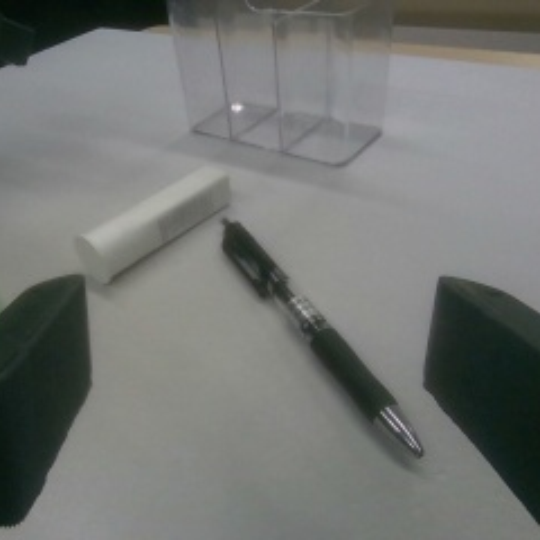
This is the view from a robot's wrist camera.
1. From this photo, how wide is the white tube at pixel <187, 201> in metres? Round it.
0.02
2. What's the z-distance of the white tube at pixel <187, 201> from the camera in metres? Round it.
0.25
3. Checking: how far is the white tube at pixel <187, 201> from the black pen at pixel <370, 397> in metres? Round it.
0.14
